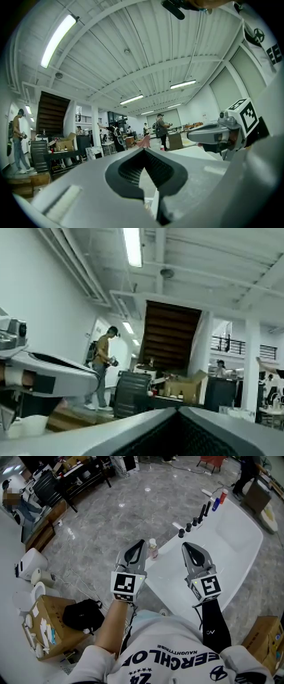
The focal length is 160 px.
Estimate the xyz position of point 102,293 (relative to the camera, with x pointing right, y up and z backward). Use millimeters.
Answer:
(-777, 909, -3123)

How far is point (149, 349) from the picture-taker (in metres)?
4.175

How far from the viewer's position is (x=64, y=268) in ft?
8.522

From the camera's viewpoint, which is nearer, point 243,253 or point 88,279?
point 243,253

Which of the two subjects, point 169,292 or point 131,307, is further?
point 131,307

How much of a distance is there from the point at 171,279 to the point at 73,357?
2.556 metres

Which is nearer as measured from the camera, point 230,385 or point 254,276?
point 254,276

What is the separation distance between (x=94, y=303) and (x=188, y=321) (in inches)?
86.98

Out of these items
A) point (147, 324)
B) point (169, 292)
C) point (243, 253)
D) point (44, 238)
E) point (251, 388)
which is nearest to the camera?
point (243, 253)

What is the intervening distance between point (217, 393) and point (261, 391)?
1.097 metres

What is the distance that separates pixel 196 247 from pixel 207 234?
0.904 ft

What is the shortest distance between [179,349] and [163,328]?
2.216 feet

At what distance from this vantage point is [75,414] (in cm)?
265.6

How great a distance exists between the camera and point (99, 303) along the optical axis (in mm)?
3724

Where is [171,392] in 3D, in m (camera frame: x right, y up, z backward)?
(0.459, -0.821, -2.578)

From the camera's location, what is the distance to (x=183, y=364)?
4010 mm

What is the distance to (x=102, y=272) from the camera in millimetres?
3054

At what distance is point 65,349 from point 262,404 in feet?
13.259

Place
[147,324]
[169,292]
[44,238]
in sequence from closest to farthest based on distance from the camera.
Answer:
[44,238] → [169,292] → [147,324]

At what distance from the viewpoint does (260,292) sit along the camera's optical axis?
207.3cm

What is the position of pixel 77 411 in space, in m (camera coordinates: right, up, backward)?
(-1.125, -1.179, -2.736)

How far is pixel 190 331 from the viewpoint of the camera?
365.7 centimetres

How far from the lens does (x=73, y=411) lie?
2.701 m
